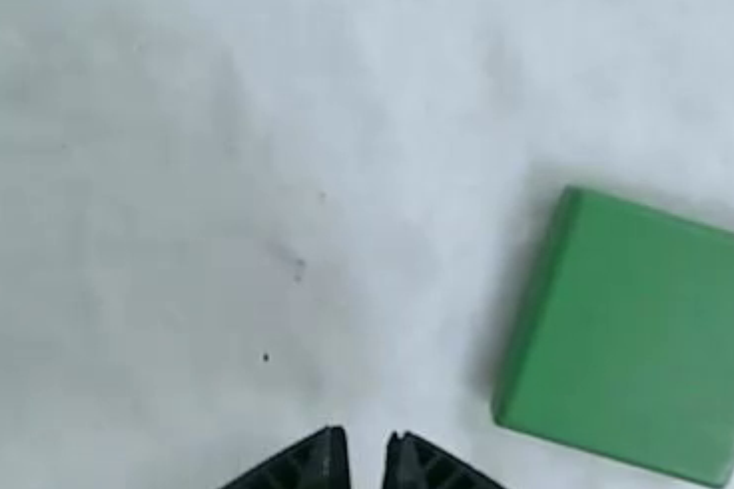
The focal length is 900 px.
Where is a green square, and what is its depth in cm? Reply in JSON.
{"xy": [655, 336], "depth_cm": 12.6}
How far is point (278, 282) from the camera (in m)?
0.13
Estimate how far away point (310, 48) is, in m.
0.12
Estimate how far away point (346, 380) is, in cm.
13.7
